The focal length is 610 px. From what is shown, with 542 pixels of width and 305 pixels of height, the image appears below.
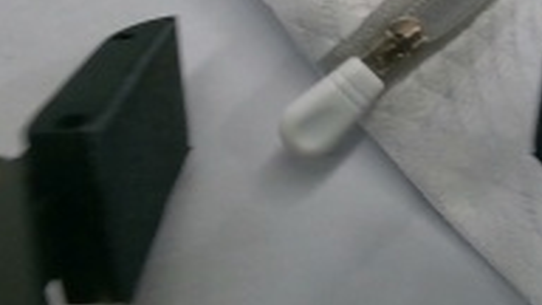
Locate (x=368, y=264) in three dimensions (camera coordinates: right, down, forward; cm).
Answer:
(1.8, 2.0, 11.5)

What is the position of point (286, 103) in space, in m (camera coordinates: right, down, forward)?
(0.003, -0.010, 0.118)

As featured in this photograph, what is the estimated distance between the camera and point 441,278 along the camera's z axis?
0.116 meters

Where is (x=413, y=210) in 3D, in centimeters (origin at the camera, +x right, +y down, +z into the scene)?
(2.7, 1.1, 11.7)

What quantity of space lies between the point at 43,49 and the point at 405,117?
0.069m

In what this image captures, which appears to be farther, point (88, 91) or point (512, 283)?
point (512, 283)

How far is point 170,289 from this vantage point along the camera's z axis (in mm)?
111

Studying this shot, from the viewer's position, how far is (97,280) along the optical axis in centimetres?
7.8

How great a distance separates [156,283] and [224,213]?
0.016m

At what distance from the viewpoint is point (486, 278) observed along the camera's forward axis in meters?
0.116

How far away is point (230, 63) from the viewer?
0.387 feet

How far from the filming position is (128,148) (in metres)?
0.079

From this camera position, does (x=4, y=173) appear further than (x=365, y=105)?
No

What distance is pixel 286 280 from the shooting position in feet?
0.371

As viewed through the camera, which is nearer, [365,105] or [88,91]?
[88,91]

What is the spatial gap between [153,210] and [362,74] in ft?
0.152

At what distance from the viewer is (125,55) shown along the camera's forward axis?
8.6cm

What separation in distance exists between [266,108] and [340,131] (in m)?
0.015

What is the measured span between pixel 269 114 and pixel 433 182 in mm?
34

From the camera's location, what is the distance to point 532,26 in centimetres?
12.5
